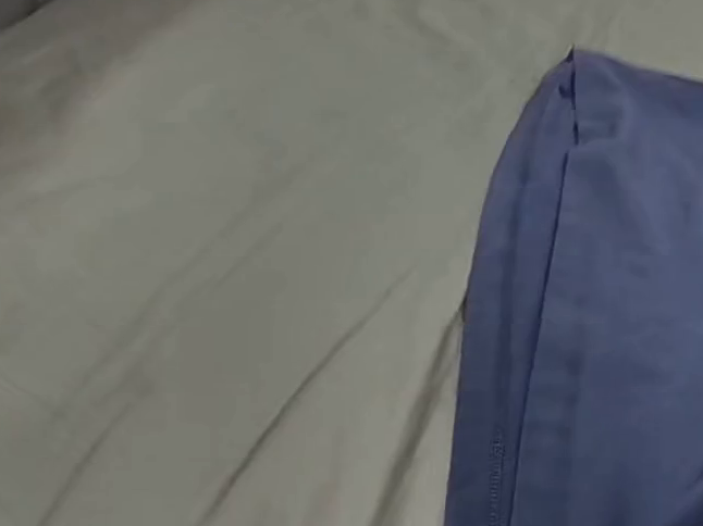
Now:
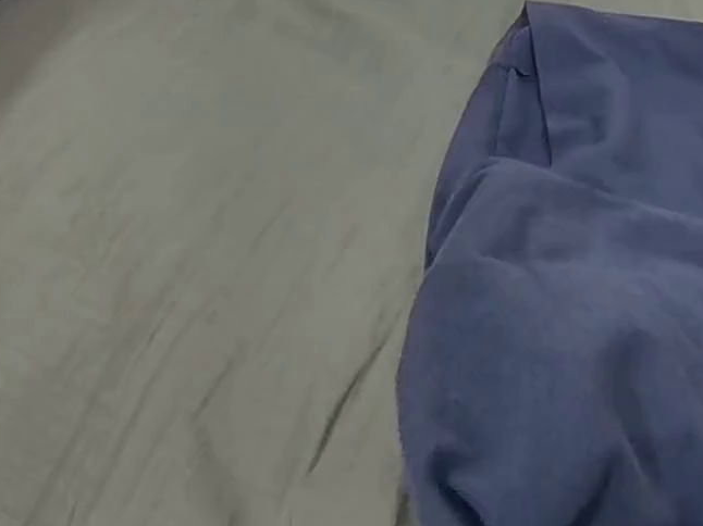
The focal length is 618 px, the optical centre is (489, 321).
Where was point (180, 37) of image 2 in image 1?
[306, 19]
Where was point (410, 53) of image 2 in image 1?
[485, 66]
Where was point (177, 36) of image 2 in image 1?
[304, 18]
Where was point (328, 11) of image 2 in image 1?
[424, 27]
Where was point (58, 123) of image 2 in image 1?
[205, 54]
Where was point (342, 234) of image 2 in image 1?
[431, 158]
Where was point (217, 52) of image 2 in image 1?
[338, 35]
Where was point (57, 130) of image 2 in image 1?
[204, 59]
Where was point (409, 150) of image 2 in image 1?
[481, 121]
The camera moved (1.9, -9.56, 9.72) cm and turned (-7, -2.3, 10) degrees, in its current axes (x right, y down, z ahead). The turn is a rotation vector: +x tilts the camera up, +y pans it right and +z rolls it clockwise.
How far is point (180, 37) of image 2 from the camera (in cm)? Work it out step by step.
Same point in image 1: (306, 19)
Lens distortion: too large to triangulate
Estimated depth ≈ 34.4 cm
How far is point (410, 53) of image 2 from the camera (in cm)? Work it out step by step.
Same point in image 1: (485, 66)
Lens distortion: too large to triangulate
Estimated depth ≈ 31.6 cm
